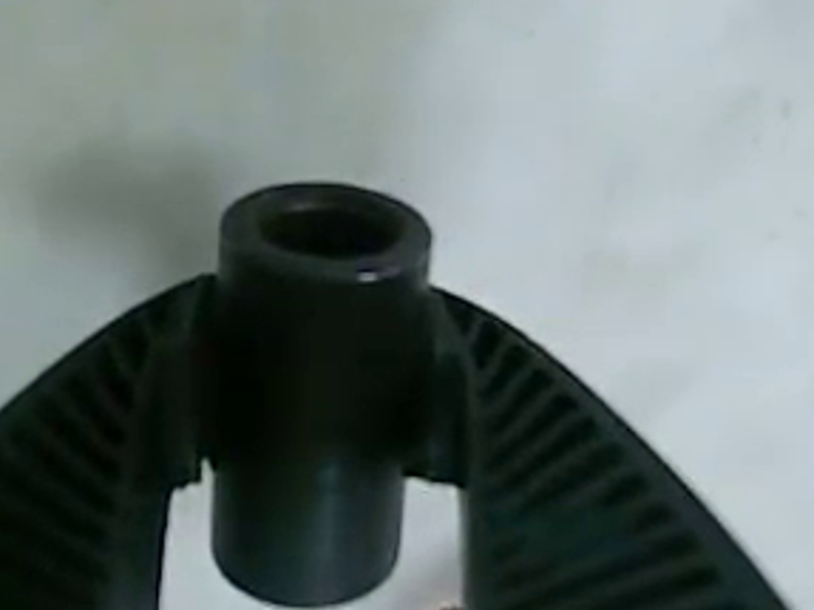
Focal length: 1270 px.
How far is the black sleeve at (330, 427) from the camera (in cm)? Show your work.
Actual span ~ 4.1 cm
Edge pixels: (330, 185), (330, 605)
Apparent span = 605 - 185 = 420 px
Depth = focal length * actual span / apparent span = 1270 * 4.1 / 420 = 12.4 cm
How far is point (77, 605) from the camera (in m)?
0.089
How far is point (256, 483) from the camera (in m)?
0.123
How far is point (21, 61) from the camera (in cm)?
13.5
